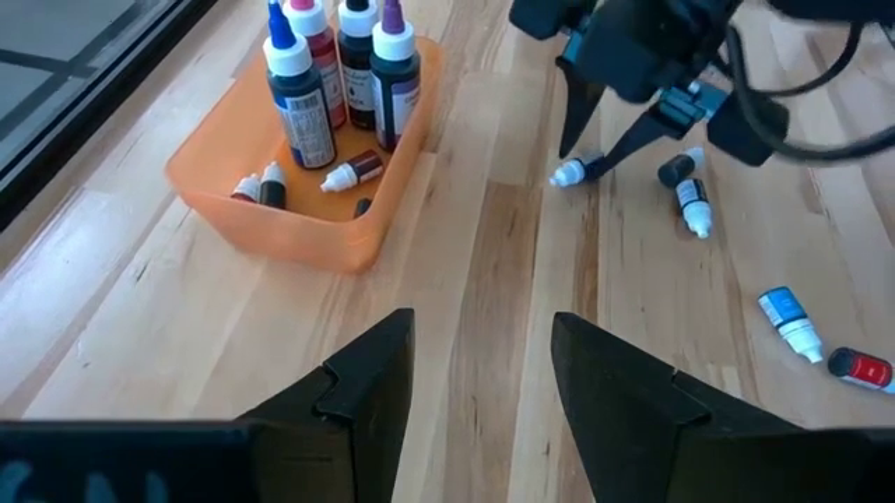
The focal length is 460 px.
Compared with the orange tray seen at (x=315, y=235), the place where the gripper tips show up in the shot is lower.
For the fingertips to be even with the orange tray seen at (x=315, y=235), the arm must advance 0.16 m.
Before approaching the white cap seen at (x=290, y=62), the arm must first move 0.11 m to the left and 0.07 m up.
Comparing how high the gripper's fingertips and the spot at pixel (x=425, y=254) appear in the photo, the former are lower.
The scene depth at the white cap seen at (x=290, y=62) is 0.28 m.
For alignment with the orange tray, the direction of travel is left.
